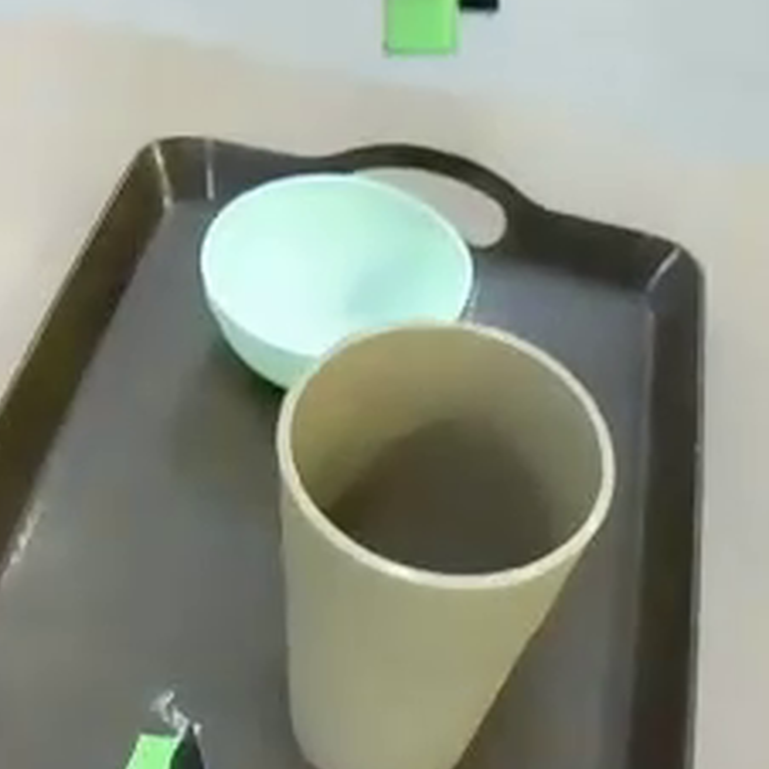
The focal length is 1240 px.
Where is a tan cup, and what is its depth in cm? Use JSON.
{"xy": [444, 450], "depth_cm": 37.2}
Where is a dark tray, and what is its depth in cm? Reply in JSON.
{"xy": [96, 583], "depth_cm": 44.7}
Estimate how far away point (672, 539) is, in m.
0.499
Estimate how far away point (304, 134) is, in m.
0.657
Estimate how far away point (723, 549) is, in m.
0.524
